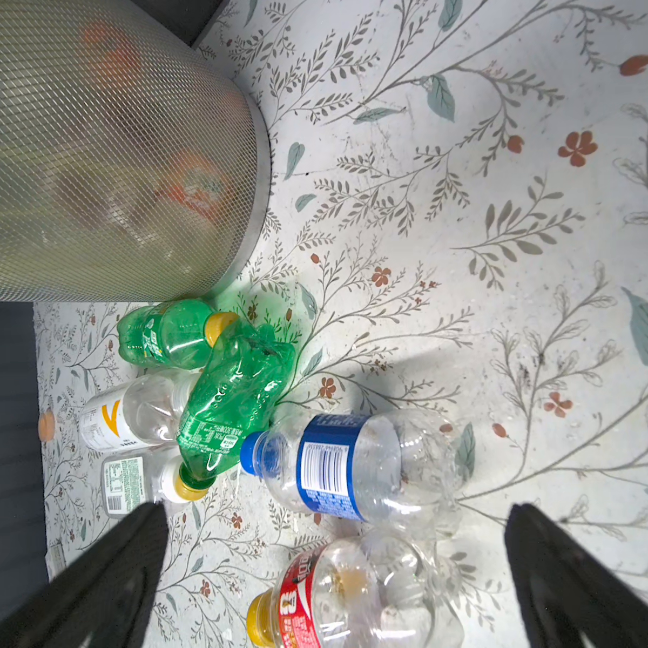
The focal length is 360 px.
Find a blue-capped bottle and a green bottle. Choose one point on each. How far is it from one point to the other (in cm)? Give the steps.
Blue-capped bottle: at (372, 468), depth ~ 19.4 cm
Green bottle: at (170, 333), depth ~ 31.5 cm
Difference across the image ~ 17.5 cm
Depth difference = 31.5 - 19.4 = 12.1 cm
Straight-line distance = sqrt(difference across the image**2 + depth difference**2) = sqrt(17.5**2 + 12.1**2) = 21.3 cm
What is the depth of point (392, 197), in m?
0.253
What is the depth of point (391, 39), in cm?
25.9
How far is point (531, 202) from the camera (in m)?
0.200
